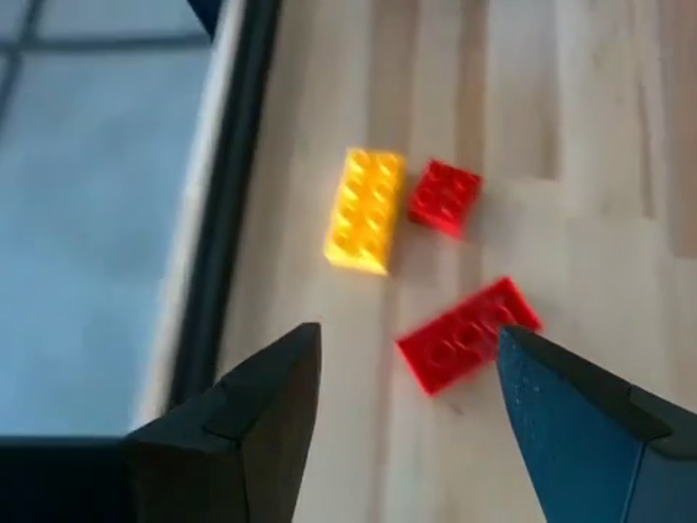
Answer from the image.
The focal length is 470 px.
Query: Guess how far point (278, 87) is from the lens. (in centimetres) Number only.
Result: 31.8
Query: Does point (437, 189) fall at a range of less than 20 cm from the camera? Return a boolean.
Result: false
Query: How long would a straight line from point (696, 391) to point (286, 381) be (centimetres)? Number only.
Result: 23.0
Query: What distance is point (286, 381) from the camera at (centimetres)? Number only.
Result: 7.5
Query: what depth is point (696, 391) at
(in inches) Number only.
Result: 8.4
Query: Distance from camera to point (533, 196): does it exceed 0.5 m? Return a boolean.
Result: false
